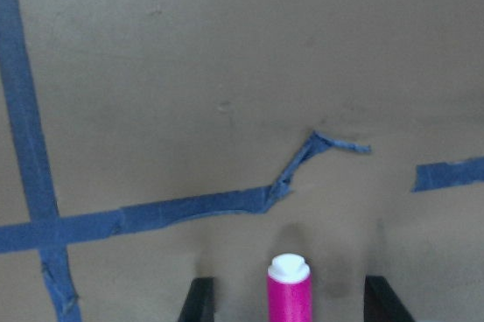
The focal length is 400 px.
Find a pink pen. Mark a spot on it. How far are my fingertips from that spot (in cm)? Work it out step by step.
Where the fingertips would meet: pixel (288, 301), depth ≈ 16.0 cm
Pink pen: pixel (290, 310), depth ≈ 14.3 cm
Forward = object depth − fingertip depth = 14.3 − 16.0 = -1.7 cm
Right of the fingertips ≈ -0.1 cm
Down from the fingertips ≈ -0.3 cm
Total distance = √(forward² + right² + down²) = √((-1.7)² + (-0.1)² + (-0.3)²) = 1.7 cm
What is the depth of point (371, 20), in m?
0.144
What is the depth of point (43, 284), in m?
0.146
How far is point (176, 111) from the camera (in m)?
0.142
